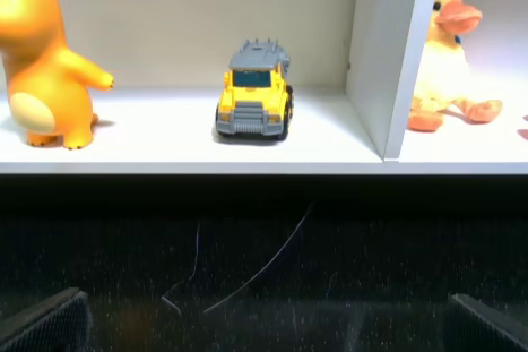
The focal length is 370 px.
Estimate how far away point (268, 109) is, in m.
0.304
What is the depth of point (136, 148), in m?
0.327
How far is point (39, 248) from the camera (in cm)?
36.5
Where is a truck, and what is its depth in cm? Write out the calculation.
Pixel: (253, 93)
Edge pixels: (252, 134), (258, 40)
Span in pixels = sqrt((258 - 252)^2 + (134 - 40)^2) = 94 px
True span ≈ 8.4 cm
Depth = focal length * true span / span in pixels = 370 * 8.4 / 94 = 33.1 cm
